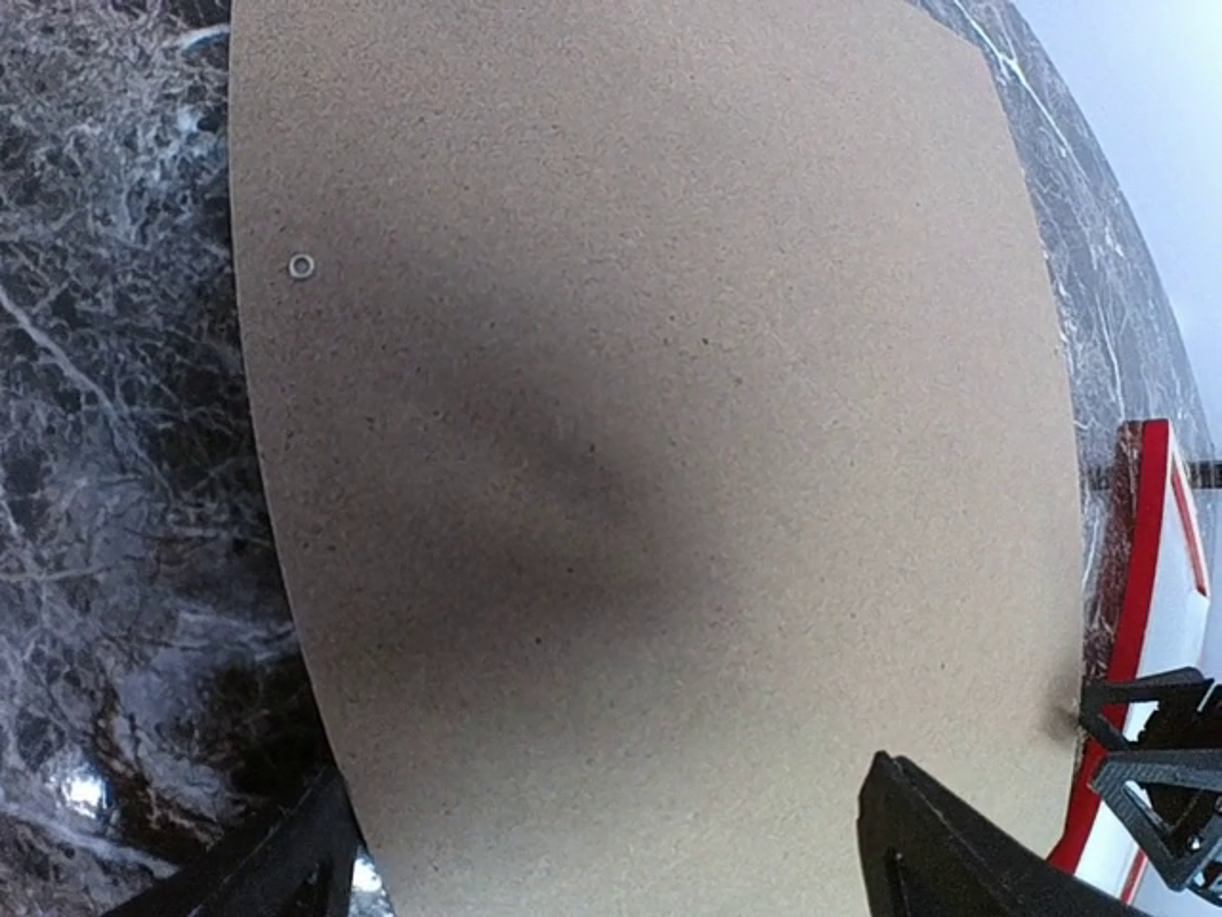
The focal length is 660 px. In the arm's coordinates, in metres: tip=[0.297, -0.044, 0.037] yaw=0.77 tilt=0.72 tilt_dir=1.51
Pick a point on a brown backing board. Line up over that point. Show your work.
Brown backing board: at (659, 392)
Where the gripper would land: (545, 763)
Error right in the picture ≈ 0.027 m
Error up in the picture ≈ 0.068 m
Picture right, in the arm's axes = (cos(yaw), sin(yaw)) = (cos(0.77), sin(0.77)) = (0.718, 0.696)
Picture up, in the arm's axes = (-sin(yaw), cos(yaw)) = (-0.696, 0.718)
Move = error right · picture right + error up · picture up = 0.027 · (0.718, 0.696) + 0.068 · (-0.696, 0.718) = (-0.028, 0.068) m
Goal = tip + move = (0.297, -0.044) + (-0.028, 0.068) = (0.269, 0.024) m
Length of the move = √((-0.028)² + 0.068²) = 0.074 m
Already lined up (within 0.02 m)? 0.074 ≥ 0.02, so no
